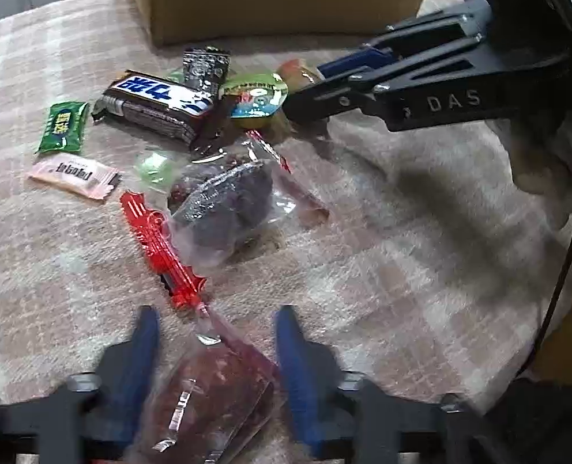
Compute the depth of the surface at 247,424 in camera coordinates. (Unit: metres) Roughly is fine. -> 0.11 metres
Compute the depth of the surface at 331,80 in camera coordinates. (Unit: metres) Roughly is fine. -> 0.16 metres
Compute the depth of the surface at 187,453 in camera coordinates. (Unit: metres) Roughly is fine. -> 0.10 metres
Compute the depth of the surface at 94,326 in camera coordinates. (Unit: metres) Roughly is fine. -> 0.12 metres
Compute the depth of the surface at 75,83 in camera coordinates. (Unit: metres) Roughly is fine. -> 0.18 metres
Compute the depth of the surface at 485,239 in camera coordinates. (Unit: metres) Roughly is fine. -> 0.19 metres
